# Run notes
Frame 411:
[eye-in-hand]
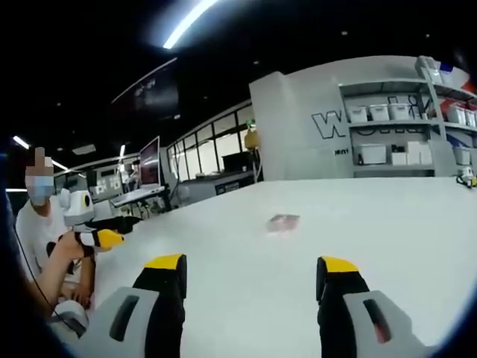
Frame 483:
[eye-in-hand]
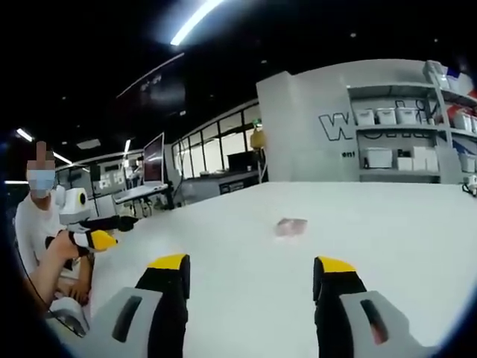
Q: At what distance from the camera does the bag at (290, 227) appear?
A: 36.4 cm
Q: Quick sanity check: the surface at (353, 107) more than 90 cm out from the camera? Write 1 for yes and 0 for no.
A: 1
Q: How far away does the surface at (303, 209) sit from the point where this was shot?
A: 53.1 cm
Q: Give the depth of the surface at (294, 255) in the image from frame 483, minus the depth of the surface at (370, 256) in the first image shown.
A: 8.6 cm
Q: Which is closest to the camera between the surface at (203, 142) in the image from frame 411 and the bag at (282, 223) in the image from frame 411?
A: The bag at (282, 223) in the image from frame 411
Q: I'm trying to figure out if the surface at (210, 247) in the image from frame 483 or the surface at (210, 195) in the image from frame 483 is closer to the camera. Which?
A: The surface at (210, 247) in the image from frame 483
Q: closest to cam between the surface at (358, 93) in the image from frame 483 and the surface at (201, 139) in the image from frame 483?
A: The surface at (358, 93) in the image from frame 483
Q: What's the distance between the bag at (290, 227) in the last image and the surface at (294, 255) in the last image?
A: 9.3 cm
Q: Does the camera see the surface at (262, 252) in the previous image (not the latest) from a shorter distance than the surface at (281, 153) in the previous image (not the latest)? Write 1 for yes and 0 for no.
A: 1
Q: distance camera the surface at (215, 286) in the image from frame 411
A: 21.4 cm
